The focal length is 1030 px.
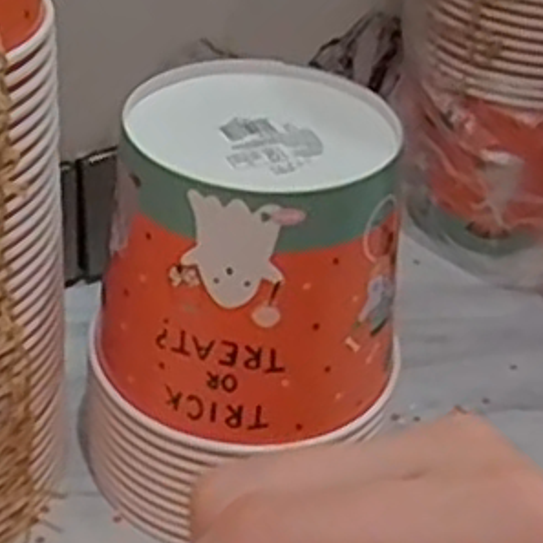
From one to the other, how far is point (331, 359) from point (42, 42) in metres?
0.19

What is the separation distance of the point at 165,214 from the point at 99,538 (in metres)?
0.19

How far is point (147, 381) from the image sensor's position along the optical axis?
0.49 meters

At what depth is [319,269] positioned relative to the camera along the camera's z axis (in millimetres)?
452

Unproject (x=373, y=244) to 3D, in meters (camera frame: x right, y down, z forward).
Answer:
(0.046, -0.013, 0.467)

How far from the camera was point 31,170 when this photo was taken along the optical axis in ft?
1.44

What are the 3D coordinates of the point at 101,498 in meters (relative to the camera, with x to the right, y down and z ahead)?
(-0.091, 0.121, 0.552)

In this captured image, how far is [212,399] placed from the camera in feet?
1.57

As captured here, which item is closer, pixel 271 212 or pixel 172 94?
pixel 271 212

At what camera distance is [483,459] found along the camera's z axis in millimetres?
191

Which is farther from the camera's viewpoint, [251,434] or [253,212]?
[251,434]

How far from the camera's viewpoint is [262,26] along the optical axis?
0.70 meters

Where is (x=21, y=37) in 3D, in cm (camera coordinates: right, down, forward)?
(-9.9, -9.2, 39.5)

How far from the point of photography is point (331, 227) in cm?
44.8

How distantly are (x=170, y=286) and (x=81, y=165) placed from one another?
0.738 ft

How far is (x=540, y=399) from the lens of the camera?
65.3cm

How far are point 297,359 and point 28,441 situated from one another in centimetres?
13.7

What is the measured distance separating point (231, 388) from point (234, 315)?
0.04 m

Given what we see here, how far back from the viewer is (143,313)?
1.563 feet

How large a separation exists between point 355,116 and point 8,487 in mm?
246
